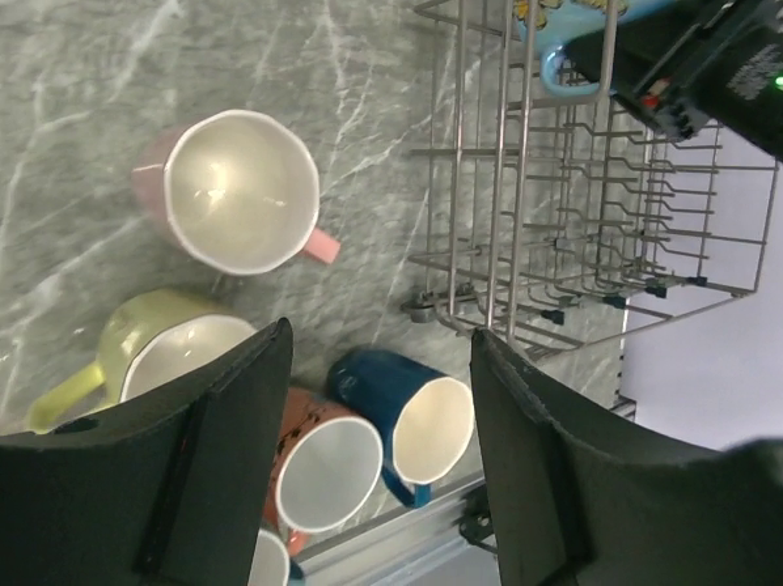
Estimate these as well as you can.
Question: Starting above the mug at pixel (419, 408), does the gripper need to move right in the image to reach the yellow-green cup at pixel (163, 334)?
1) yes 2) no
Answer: 2)

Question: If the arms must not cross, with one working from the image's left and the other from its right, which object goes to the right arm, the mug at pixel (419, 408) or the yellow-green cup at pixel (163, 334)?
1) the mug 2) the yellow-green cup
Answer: 1)

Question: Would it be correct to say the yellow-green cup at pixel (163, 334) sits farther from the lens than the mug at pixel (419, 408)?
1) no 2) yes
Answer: 1)

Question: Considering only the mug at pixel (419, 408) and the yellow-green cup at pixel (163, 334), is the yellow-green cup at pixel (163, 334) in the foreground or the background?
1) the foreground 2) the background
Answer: 1)

